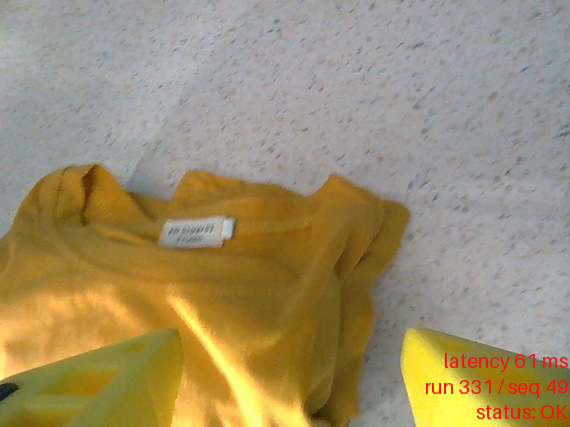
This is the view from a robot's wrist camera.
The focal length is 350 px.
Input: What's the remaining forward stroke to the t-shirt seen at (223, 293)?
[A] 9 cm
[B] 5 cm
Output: [B]
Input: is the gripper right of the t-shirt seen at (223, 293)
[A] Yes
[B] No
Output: [A]
